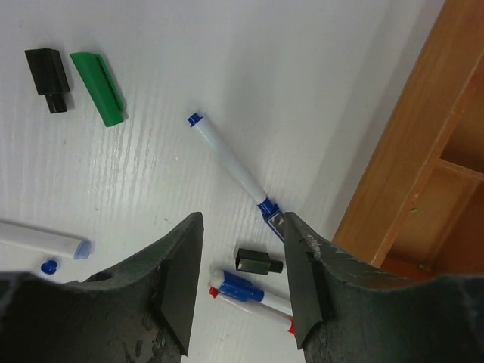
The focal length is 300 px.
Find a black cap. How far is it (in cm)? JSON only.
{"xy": [44, 60], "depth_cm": 15.4}
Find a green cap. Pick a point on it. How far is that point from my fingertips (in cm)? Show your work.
Where the fingertips would meet: pixel (241, 219), depth ≈ 14.9 cm
Green cap: pixel (91, 67), depth ≈ 15.9 cm
Forward = object depth − fingertip depth = 15.9 − 14.9 = 1.0 cm
Right of the fingertips ≈ -8.2 cm
Down from the fingertips ≈ -8.1 cm
Total distance = √(forward² + right² + down²) = √(1.0² + (-8.2)² + (-8.1)²) = 11.6 cm
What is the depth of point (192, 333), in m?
0.23
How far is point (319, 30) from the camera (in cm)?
17.3
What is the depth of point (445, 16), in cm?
17.3
